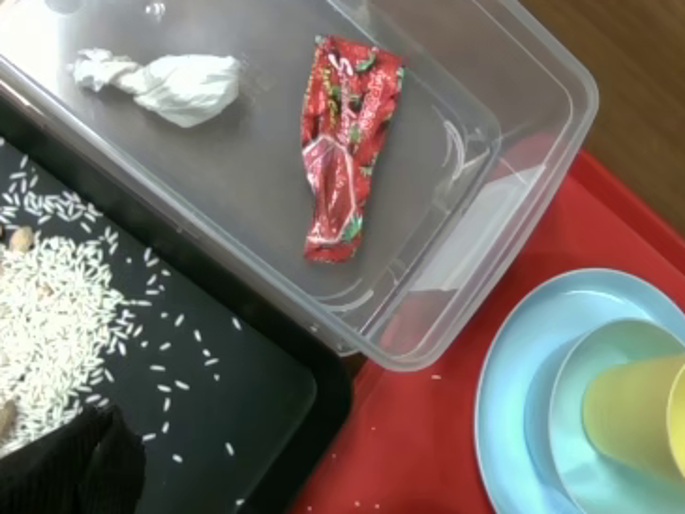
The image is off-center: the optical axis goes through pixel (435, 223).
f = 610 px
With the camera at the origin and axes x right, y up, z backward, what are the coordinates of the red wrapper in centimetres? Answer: (-4.7, 8.0, -35.8)
